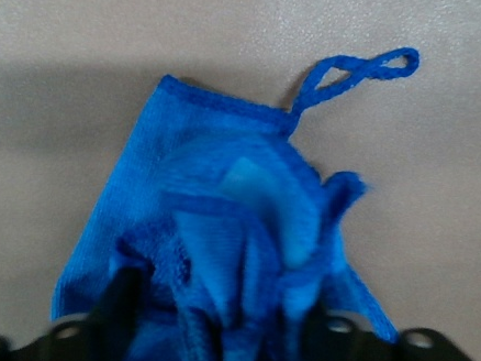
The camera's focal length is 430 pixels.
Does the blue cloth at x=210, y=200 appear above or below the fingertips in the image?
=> above
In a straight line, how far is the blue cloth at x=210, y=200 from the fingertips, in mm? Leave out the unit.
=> 63
